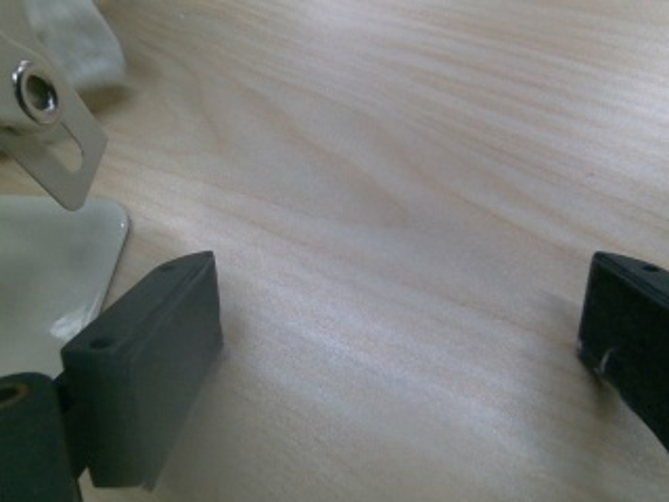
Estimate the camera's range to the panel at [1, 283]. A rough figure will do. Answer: It's roughly 11 centimetres from the lens.
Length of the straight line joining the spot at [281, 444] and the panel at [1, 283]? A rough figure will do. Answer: Looks like 8 centimetres.
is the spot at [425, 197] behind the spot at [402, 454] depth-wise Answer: yes
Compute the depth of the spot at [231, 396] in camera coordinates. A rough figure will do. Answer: 10 centimetres.
